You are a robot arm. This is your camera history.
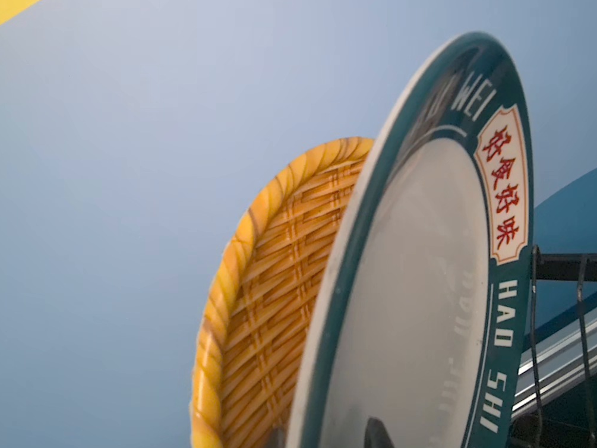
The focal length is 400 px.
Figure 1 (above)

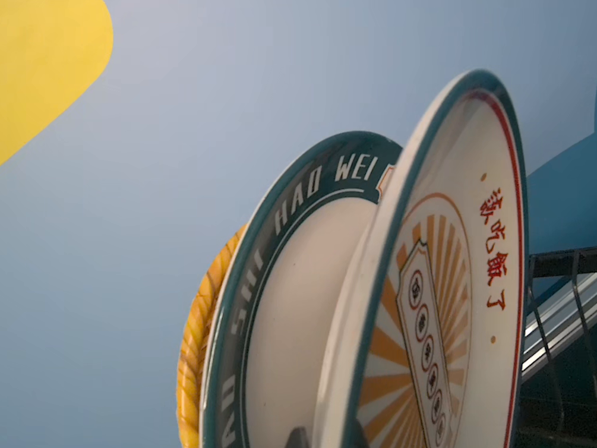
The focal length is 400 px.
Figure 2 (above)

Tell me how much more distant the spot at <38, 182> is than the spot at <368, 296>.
23.1 centimeters

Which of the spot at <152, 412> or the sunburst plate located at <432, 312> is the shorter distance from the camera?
The sunburst plate located at <432, 312>

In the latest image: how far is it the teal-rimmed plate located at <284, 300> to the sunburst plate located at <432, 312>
6.1 centimeters

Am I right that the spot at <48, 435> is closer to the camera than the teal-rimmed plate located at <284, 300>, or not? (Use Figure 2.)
No

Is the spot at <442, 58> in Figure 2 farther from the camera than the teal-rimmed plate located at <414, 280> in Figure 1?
Yes

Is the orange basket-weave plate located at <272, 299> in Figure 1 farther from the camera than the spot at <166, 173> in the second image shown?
No

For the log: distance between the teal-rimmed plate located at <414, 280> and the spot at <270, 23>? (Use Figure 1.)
18.5 centimeters

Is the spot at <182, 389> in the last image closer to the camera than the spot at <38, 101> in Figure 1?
Yes

